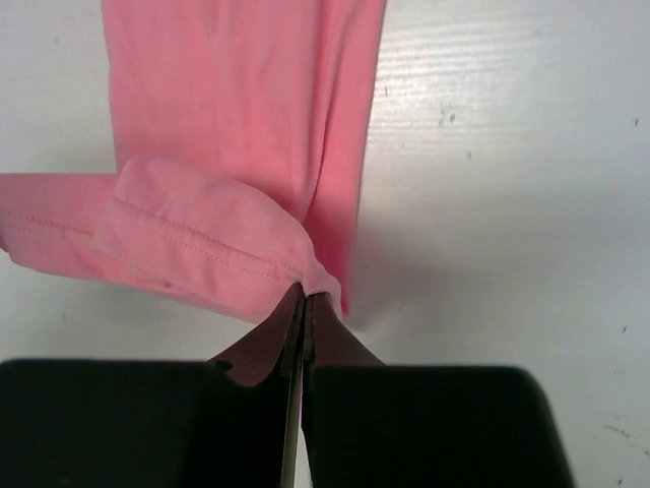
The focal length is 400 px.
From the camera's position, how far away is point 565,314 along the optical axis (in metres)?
0.232

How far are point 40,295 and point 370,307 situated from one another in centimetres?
28.3

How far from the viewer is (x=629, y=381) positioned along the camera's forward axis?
0.231m

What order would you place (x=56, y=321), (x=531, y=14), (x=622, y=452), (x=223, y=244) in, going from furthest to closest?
(x=56, y=321), (x=622, y=452), (x=531, y=14), (x=223, y=244)

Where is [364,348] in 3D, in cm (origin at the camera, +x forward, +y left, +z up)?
(8.8, -0.9, -2.2)

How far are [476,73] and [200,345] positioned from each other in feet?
0.858

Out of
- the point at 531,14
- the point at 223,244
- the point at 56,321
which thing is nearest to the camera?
the point at 223,244

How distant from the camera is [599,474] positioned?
9.80 inches

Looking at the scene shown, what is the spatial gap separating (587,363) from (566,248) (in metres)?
0.072

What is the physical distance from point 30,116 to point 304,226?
0.744 feet

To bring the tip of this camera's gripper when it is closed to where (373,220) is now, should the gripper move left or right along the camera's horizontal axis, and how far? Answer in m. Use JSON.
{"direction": "right", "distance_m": 0.036}

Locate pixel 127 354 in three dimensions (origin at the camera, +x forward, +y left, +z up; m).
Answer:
(0.326, 0.164, -0.086)

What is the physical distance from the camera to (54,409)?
0.031 metres

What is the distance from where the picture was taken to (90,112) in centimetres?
28.1

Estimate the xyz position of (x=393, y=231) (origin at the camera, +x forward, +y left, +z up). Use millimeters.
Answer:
(246, -42, 12)

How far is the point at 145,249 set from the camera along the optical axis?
0.159 meters

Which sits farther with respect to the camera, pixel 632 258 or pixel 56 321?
pixel 56 321

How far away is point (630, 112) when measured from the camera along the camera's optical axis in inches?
7.90

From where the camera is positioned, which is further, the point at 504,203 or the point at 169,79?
the point at 169,79

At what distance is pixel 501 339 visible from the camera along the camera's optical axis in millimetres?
245

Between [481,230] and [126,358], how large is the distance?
292 mm

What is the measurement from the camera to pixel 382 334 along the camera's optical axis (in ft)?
0.868

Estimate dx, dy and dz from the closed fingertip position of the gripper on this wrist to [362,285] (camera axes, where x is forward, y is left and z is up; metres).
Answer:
(0.110, -0.030, -0.006)

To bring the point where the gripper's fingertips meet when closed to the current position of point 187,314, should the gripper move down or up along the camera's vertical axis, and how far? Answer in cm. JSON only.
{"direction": "down", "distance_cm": 3.2}

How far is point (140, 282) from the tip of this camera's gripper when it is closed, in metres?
0.075

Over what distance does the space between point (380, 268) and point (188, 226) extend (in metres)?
0.132

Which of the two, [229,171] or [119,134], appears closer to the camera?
[229,171]
